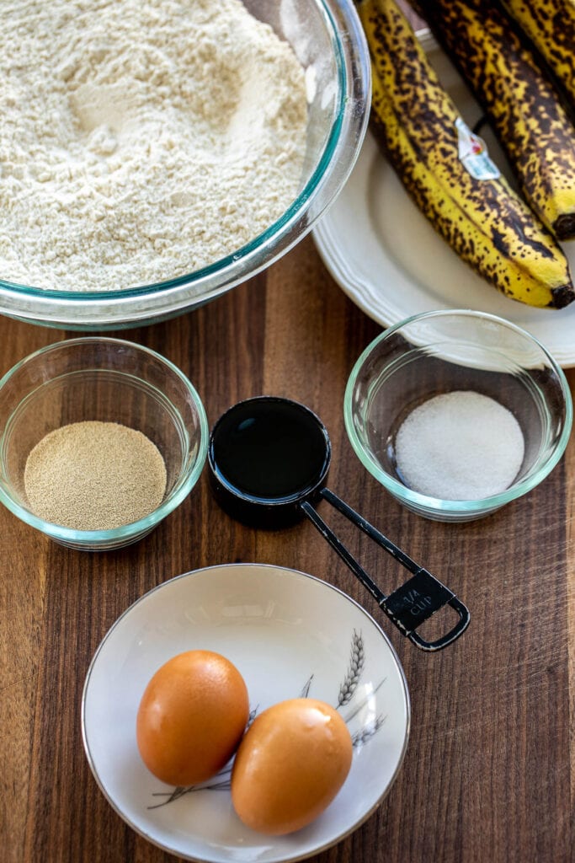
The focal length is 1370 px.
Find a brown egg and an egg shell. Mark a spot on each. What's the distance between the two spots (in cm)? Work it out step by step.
Brown egg: at (191, 717), depth: about 52.9 cm
Egg shell: at (290, 765), depth: about 51.9 cm
Difference across the image: about 4.1 cm
Depth difference = 52.9 - 51.9 = 1.0 cm
Distance = sqrt(difference across the image^2 + depth difference^2) = sqrt(4.1^2 + 1.0^2) = 4.2 cm
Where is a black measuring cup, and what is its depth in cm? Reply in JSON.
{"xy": [290, 491], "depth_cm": 59.5}
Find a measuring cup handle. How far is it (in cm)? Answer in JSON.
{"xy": [407, 593], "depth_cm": 56.6}
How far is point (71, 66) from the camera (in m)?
0.620
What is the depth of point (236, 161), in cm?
61.4
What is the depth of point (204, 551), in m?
0.609
